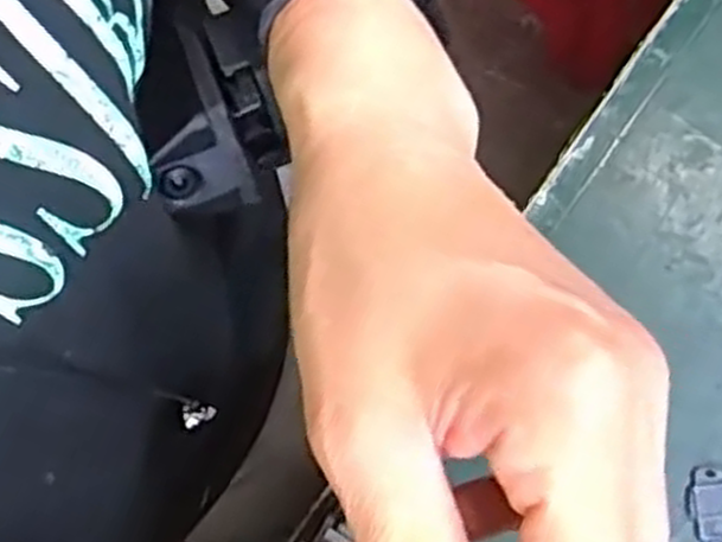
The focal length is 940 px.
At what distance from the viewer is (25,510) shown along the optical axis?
259 millimetres

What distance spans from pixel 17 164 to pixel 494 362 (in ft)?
0.333

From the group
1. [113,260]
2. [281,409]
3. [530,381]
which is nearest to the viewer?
[530,381]

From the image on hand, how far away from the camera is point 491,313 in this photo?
17.0cm

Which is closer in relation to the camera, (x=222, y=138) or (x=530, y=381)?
(x=530, y=381)

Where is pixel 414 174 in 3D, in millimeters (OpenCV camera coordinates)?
(11, -20, 198)

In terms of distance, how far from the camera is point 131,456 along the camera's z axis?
30.7 centimetres

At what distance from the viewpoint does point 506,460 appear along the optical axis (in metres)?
0.166

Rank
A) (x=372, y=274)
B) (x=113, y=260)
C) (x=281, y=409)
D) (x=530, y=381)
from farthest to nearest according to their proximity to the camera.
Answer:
1. (x=281, y=409)
2. (x=113, y=260)
3. (x=372, y=274)
4. (x=530, y=381)

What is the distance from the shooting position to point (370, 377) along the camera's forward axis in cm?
18.2

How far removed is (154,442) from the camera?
0.322 meters

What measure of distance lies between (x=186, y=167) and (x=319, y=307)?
0.247ft

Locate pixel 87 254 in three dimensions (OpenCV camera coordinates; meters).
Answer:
(-0.062, -0.004, 0.217)

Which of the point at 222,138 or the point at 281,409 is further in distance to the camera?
the point at 281,409

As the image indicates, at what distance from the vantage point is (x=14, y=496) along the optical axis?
0.250 meters

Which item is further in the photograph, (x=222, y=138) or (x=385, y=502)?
(x=222, y=138)

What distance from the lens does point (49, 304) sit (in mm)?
216

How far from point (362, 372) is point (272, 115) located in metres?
0.102

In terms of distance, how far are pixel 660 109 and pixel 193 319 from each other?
180 millimetres

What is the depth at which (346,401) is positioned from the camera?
184 millimetres

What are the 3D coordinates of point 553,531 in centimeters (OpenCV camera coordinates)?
(3.3, 4.4, 16.2)

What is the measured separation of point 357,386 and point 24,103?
0.085m

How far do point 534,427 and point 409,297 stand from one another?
3.5cm
